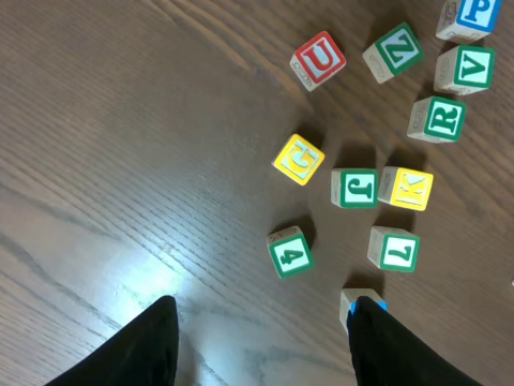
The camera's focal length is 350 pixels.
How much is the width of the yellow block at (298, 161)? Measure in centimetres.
about 3.1cm

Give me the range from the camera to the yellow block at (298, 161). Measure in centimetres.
about 26.8cm

